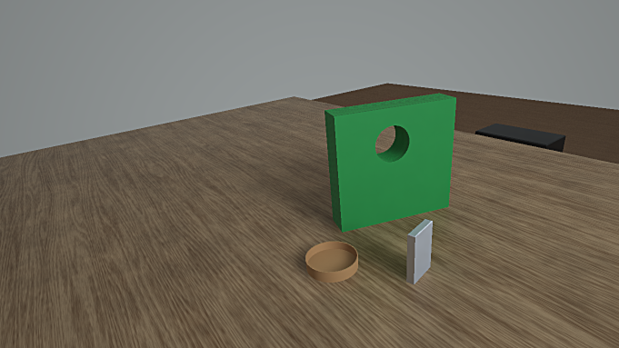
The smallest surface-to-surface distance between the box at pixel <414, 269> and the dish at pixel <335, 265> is 6 cm.
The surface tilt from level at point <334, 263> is 0 deg.
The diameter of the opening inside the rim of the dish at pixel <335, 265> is 6 cm.
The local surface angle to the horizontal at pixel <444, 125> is 90 deg.
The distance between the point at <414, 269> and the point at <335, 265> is 9 cm.
